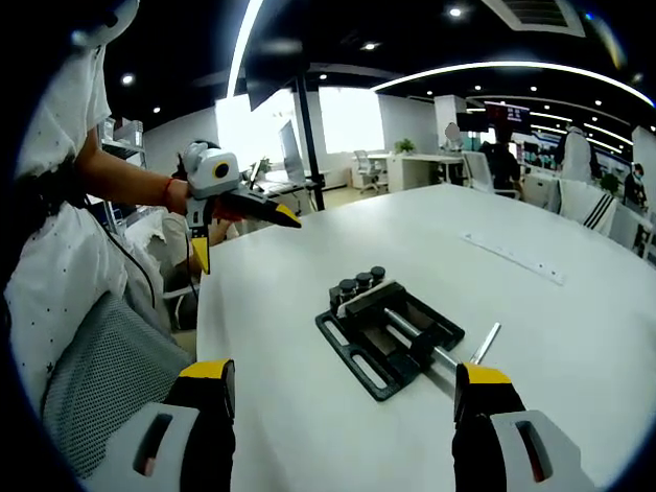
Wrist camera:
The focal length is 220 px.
The distance between the lens and the dark bench vise near (395, 334) is twenty-two centimetres.
In this image, the depth of the spot at pixel (298, 195) is roughly one hundred seventeen centimetres.
Comparing the spot at pixel (286, 181) with the dark rubber stopper near (359, 283), the nearer to the camera is the dark rubber stopper near (359, 283).
Depth-wise, of the spot at pixel (431, 230) and the spot at pixel (170, 300), the nearer is the spot at pixel (431, 230).
The range from the camera to the spot at pixel (207, 374) is seven centimetres.
The z-distance from the camera to the spot at pixel (344, 324) is twenty-six centimetres.
